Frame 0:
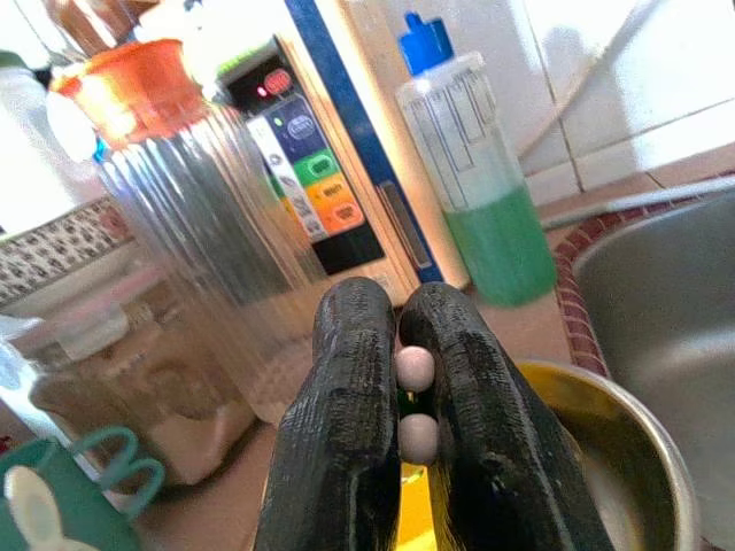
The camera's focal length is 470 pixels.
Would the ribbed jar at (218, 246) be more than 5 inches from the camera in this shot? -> Yes
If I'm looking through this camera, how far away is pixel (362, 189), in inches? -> Approximately 13.0 inches
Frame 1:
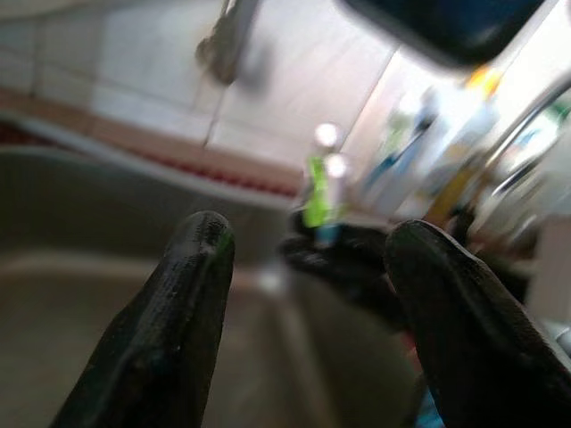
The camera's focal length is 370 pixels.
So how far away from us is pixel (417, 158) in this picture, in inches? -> Approximately 20.1 inches
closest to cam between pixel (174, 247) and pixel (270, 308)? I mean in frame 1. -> Pixel (174, 247)
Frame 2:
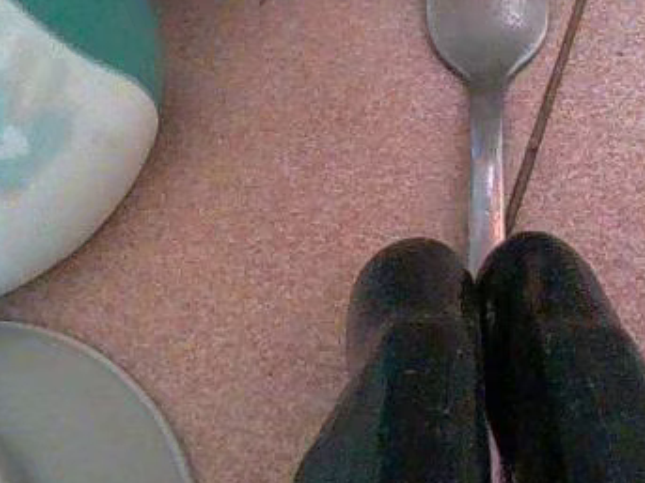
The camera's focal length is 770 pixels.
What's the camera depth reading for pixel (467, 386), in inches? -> Approximately 2.7 inches
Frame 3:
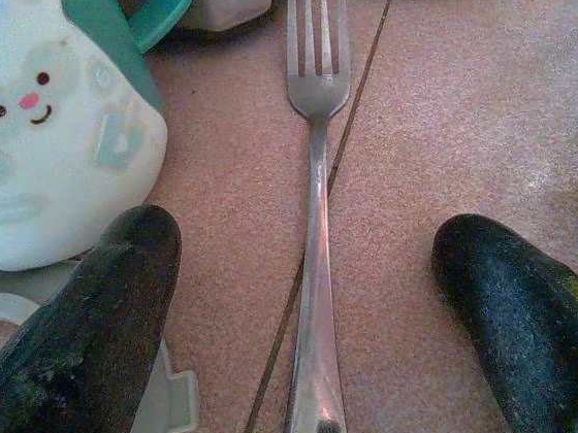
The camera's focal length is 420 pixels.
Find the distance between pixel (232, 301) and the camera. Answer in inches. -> Approximately 4.1 inches
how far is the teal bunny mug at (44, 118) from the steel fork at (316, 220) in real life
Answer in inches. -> Approximately 2.7 inches
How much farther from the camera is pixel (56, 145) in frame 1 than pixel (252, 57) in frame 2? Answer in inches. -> 7.7 inches
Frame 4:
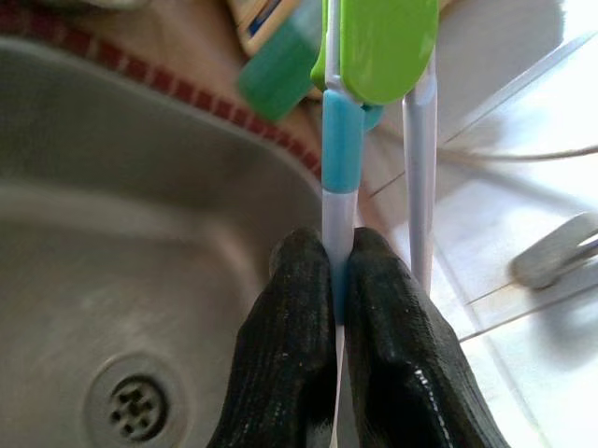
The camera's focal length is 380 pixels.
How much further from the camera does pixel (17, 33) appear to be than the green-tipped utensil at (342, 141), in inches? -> Approximately 5.4 inches
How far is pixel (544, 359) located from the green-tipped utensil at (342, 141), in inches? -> Approximately 13.6 inches
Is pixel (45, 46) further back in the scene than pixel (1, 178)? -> No
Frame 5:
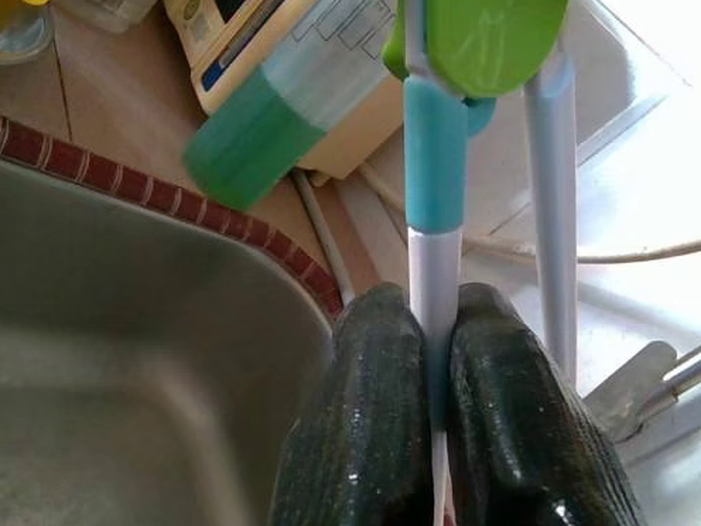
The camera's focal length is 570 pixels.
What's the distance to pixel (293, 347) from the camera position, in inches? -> Approximately 16.1 inches
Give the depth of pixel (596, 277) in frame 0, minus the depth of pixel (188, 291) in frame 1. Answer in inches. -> 12.1 inches
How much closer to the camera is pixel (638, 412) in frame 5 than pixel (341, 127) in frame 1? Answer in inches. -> 8.8 inches
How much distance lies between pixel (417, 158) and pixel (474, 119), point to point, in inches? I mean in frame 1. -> Approximately 3.4 inches
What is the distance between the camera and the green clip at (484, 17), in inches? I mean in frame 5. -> Approximately 2.8 inches
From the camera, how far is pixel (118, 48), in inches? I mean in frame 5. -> Approximately 15.8 inches
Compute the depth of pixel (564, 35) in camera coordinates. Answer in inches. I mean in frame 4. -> Approximately 14.0 inches
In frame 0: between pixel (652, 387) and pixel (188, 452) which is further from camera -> Pixel (652, 387)
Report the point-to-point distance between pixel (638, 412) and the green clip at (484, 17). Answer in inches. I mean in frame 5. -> Approximately 11.0 inches
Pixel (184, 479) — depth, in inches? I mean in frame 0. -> Approximately 11.4 inches
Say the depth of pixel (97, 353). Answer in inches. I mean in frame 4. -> Approximately 11.9 inches
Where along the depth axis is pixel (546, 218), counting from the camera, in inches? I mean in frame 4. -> Approximately 13.3 inches
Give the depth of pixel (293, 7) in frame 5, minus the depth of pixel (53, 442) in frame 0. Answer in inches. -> 4.6 inches
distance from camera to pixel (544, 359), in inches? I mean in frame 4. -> Approximately 12.6 inches
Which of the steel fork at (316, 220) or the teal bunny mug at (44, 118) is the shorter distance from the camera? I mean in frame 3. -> The teal bunny mug
